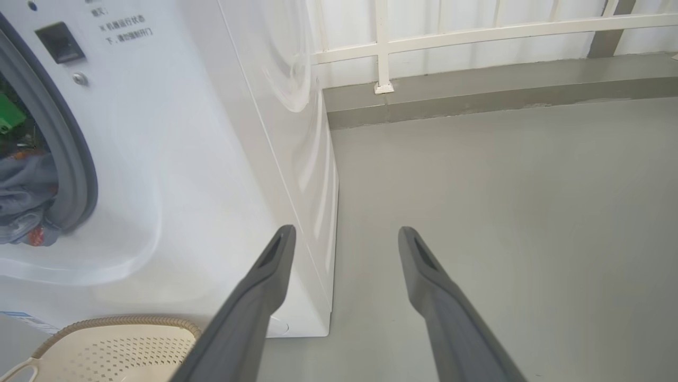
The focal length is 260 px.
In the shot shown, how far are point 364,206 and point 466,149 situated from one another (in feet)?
1.209

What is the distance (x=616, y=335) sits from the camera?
34.4cm

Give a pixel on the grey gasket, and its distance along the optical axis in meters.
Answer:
[74,159], 0.203 meters

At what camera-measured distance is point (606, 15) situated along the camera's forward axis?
75.0 cm

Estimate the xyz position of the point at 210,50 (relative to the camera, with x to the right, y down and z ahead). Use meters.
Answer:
(-0.075, -0.083, 0.147)

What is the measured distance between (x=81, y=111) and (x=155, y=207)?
3.48 inches

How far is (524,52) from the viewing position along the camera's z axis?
0.949 m

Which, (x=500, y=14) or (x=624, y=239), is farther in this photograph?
(x=500, y=14)

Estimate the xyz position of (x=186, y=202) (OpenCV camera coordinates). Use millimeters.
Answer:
(-125, 9, 208)

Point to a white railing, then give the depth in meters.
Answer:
[382, 43], 0.816 meters

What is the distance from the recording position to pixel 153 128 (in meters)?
0.165

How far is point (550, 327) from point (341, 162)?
1.993ft

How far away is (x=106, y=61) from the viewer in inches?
5.44

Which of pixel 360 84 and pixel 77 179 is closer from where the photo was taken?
pixel 77 179

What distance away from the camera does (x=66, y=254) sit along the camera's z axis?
0.294 m

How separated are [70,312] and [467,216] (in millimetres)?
727

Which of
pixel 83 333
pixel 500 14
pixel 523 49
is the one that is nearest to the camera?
pixel 83 333

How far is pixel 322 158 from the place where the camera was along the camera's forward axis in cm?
49.8

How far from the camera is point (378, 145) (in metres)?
0.850
